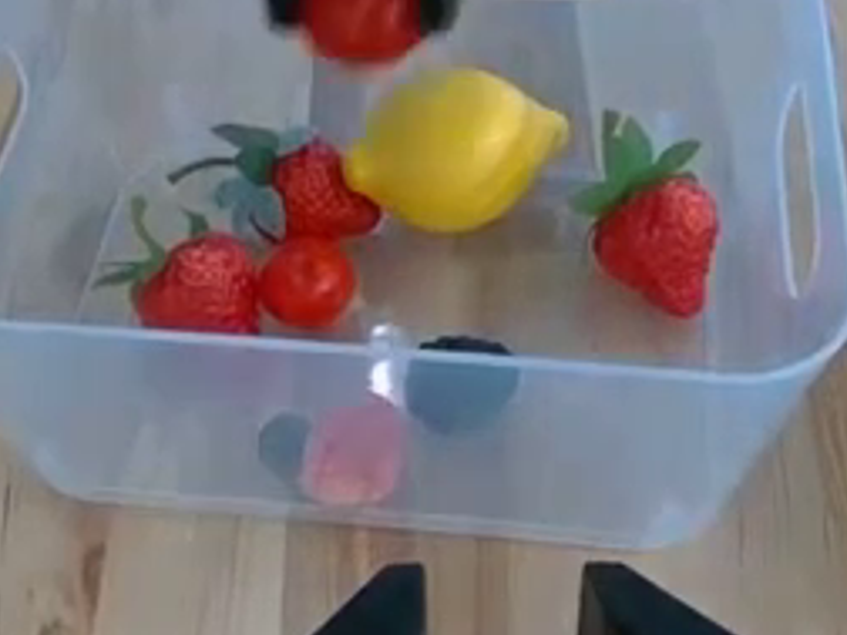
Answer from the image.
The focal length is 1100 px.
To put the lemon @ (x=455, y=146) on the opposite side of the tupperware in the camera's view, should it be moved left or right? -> left
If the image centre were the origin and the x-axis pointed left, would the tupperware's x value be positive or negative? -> positive
